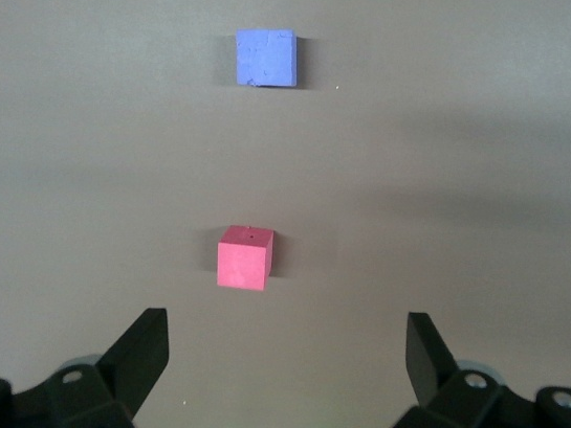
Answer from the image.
The physical width of the pinkish-red cube near column 245, row 247 comes out to 6.5cm.
In camera coordinates, the purple-blue cube near column 264, row 50 has a depth of 44.0cm.
To grasp the purple-blue cube near column 264, row 50, the gripper must open about 6.4cm.
